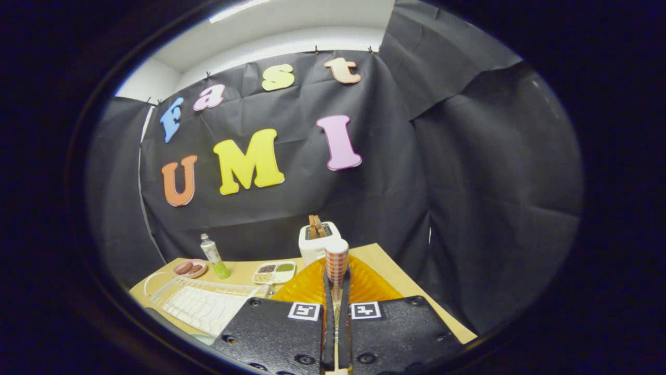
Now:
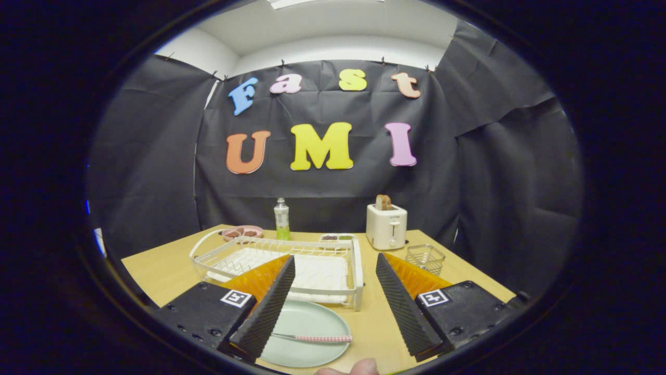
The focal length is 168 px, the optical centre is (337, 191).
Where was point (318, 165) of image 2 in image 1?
[247, 185]
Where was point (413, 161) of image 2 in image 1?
[357, 160]
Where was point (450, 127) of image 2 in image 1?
[403, 111]
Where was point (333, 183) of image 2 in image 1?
[267, 203]
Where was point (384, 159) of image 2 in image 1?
[320, 164]
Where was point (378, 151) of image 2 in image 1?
[312, 156]
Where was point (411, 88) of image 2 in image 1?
[349, 73]
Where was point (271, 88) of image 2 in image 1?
[195, 106]
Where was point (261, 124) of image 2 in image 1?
[189, 148]
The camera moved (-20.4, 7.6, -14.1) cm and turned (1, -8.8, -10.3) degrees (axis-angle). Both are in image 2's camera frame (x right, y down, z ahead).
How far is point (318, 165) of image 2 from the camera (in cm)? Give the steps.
Match in image 1: (247, 185)
Lens distortion: too large to triangulate
Estimated depth ≈ 90.5 cm
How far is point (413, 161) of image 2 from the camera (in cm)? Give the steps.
Match in image 1: (357, 160)
Lens distortion: too large to triangulate
Estimated depth ≈ 91.8 cm
